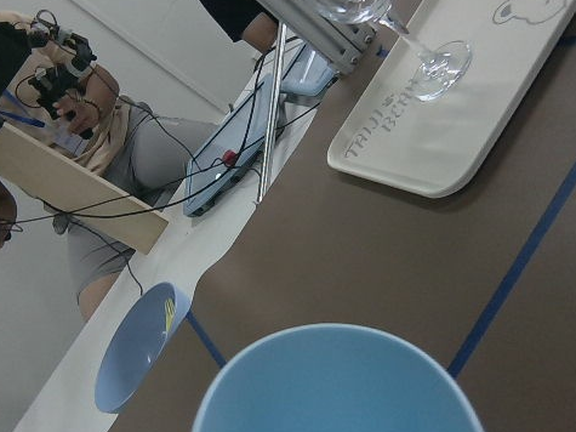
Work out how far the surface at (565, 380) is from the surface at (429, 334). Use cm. 10 centimeters.
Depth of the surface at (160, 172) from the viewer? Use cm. 150 centimeters.
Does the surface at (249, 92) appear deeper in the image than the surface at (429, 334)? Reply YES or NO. YES.
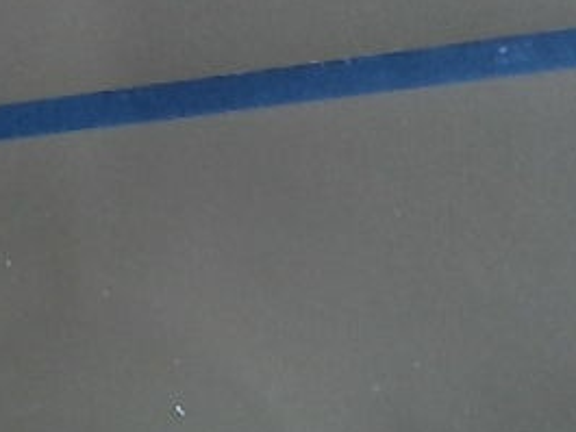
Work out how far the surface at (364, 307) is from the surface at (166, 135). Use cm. 7 centimeters.
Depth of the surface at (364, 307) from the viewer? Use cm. 26 centimeters.
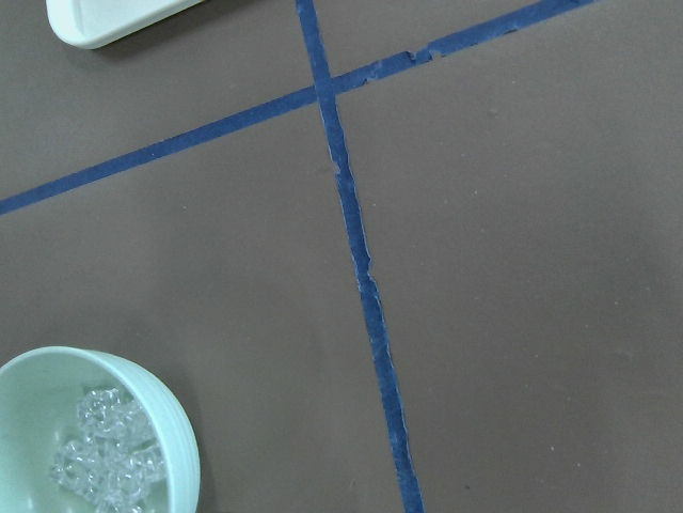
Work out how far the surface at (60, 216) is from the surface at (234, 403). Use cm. 17 centimeters.
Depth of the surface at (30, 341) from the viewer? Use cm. 32 centimeters.
